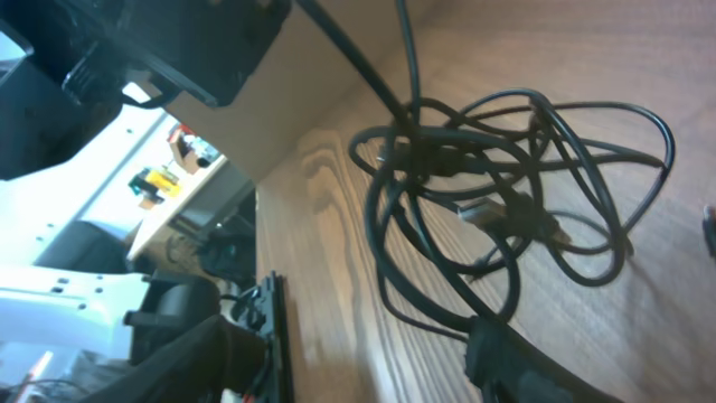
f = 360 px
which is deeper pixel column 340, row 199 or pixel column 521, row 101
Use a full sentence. Comparing how far pixel column 340, row 199 and pixel column 521, row 101 are from the camera, the farther is pixel column 340, row 199.
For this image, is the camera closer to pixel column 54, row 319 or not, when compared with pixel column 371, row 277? Yes.
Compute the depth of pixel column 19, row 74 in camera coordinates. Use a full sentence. The estimated depth of pixel column 19, row 74 from the camera is 18.6 cm.
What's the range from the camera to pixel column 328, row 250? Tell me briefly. Pixel column 328, row 250 sits 49.5 cm from the camera.
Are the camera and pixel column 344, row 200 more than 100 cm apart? No.
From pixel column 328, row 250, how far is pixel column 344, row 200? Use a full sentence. Pixel column 344, row 200 lies at a distance from pixel column 328, row 250 of about 8.4 cm.
